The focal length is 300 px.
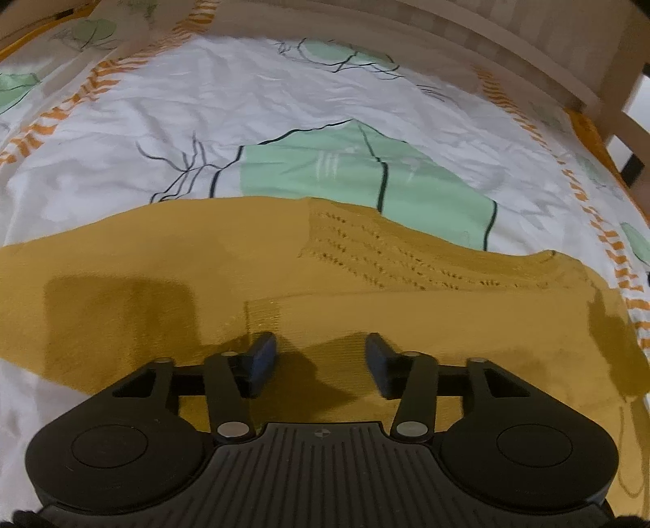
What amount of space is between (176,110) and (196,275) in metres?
0.245

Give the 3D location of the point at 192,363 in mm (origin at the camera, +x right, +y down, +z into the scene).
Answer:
(-59, 42, 126)

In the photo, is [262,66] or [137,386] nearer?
[137,386]

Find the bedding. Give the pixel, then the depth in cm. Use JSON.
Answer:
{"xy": [203, 106], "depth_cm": 29.5}

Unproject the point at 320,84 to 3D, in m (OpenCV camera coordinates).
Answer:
(-0.001, -0.282, 0.392)

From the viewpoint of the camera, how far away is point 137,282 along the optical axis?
0.133 meters

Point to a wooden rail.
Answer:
(542, 62)

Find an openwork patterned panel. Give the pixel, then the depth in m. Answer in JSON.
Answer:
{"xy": [366, 252], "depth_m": 0.198}

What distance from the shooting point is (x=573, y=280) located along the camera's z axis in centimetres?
21.6

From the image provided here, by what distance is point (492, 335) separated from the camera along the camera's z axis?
0.168 metres

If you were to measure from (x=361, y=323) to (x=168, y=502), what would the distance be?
13.5 centimetres

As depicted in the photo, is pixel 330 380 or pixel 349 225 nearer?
pixel 330 380

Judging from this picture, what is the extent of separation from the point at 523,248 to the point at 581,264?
0.106 m

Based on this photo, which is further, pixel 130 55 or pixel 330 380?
pixel 130 55

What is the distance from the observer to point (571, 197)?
34.2cm

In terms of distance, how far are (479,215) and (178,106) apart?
1.117 feet

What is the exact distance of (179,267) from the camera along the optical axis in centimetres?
15.3

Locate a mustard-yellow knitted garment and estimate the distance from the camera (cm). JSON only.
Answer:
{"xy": [252, 260], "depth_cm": 17.3}

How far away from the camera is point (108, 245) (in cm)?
13.9

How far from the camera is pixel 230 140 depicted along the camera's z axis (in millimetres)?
261

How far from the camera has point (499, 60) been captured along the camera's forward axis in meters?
0.717
